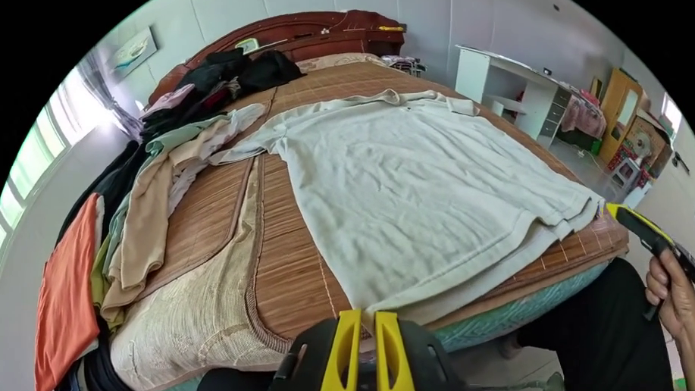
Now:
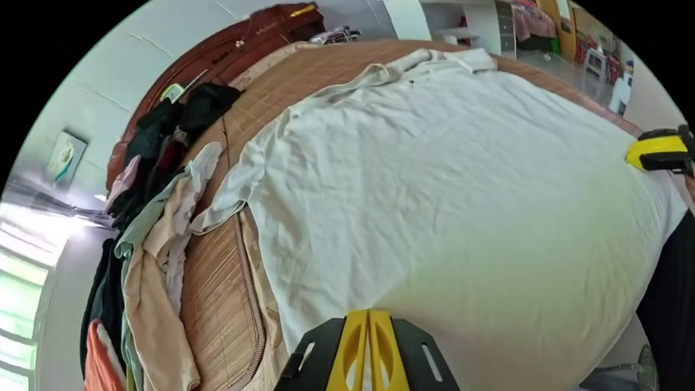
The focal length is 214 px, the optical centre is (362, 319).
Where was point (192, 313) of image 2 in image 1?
[181, 217]
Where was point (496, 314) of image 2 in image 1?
[389, 247]
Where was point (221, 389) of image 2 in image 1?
[176, 271]
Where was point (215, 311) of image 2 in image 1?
[201, 219]
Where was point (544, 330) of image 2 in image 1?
[422, 264]
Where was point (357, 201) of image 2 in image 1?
[336, 175]
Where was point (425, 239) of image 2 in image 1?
[366, 204]
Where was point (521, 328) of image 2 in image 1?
[404, 259]
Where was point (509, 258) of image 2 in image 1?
[414, 224]
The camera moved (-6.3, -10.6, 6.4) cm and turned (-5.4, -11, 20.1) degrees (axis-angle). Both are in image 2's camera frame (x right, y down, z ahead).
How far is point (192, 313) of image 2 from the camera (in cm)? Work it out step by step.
In image 1: (181, 217)
Lens distortion: too large to triangulate
Depth by eye ≈ 33.2 cm
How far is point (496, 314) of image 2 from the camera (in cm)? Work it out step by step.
In image 1: (389, 247)
Lens distortion: too large to triangulate
Depth by eye ≈ 14.4 cm
